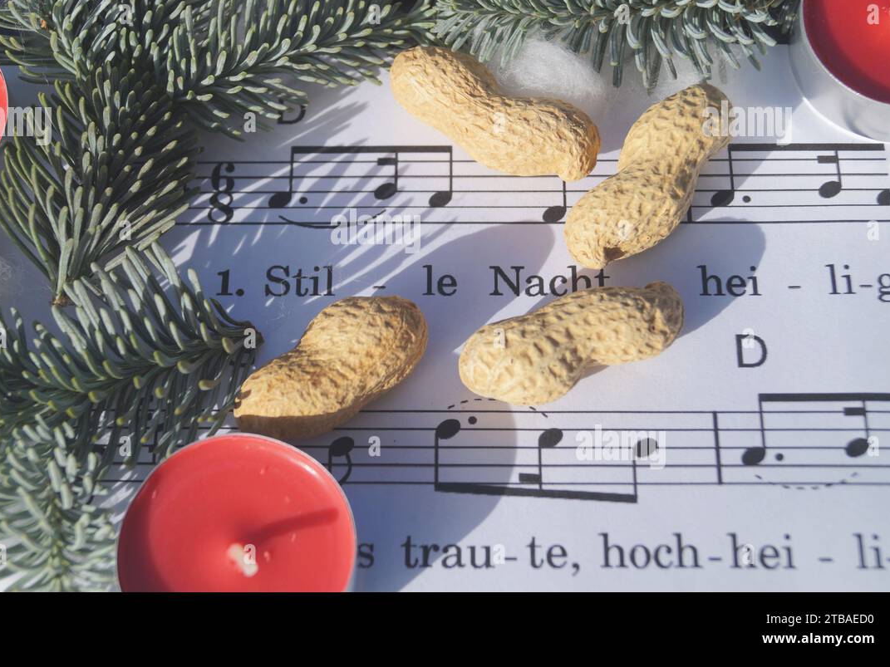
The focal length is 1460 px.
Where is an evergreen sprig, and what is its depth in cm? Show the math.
Pixel: (286, 46)
Edges: (167, 78), (426, 4)
Size in the image = √((426 - 167)² + (78 - 4)²) = 269 px
True size ≈ 4.9 cm
Distance from the camera = focal length · true size / size in the image = 1460 · 4.9 / 269 = 26.6 cm
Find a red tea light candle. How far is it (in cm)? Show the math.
Pixel: (238, 522)
Edges: (120, 529), (352, 518)
Size in the image = √((352 - 120)² + (529 - 518)²) = 232 px
True size ≈ 3.8 cm
Distance from the camera = focal length · true size / size in the image = 1460 · 3.8 / 232 = 23.9 cm
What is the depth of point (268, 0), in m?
0.262
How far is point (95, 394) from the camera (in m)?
0.237
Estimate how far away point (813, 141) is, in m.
0.278
